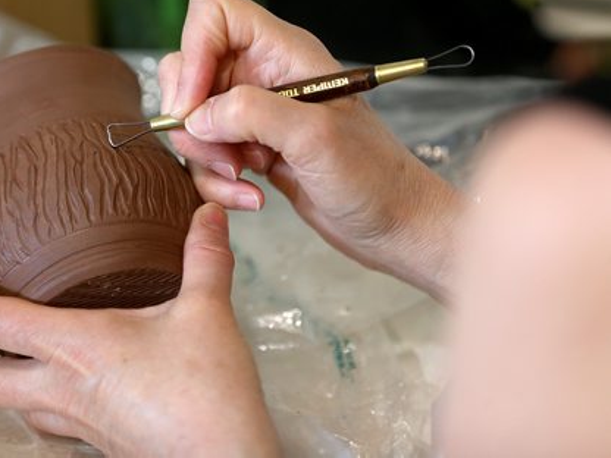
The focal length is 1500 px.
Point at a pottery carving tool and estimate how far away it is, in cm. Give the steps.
Pixel: (315, 90)
Edge pixels: (109, 137), (473, 52)
Size in pixels = √((473 − 109)² + (137 − 52)²) = 374 px
Actual size ≈ 14.6 cm
Depth = focal length × actual size / size in pixels = 1500 × 14.6 / 374 = 58.6 cm
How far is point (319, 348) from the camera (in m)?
0.642
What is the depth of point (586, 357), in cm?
44.4
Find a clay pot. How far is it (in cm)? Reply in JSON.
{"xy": [62, 182], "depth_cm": 56.1}
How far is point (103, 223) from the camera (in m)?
0.556
